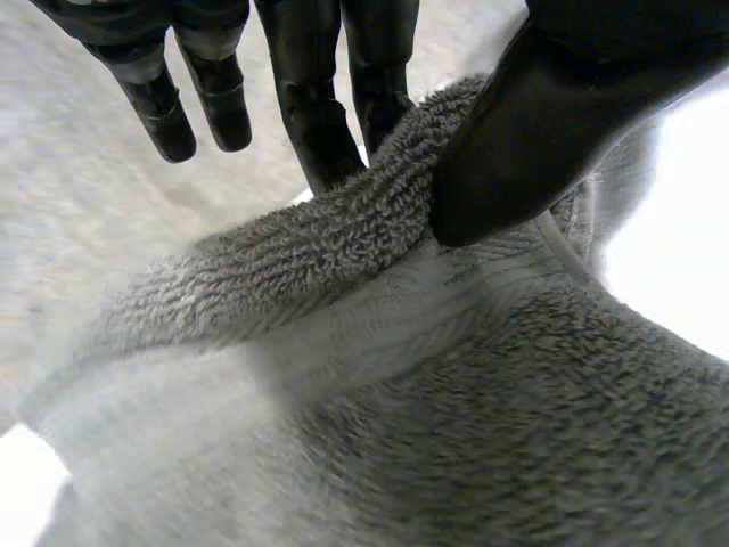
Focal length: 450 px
Depth estimate for point column 17, row 348, please. Answer: 57 cm
Tell me how far into the scene point column 123, row 154 sits, measured from the camera. Answer: 60 cm
What's the distance from my viewpoint to point column 425, row 81? Answer: 81 cm
How far from point column 142, row 210 is point column 468, row 42? Answer: 65 cm
From the camera, how far is point column 142, row 210? Answer: 62 cm
Give me the depth of point column 166, row 206. Answer: 63 cm
How far does the camera sit from point column 468, row 42? Answer: 84 cm
I want to know how far point column 42, row 212 is from the camera. Answer: 57 cm
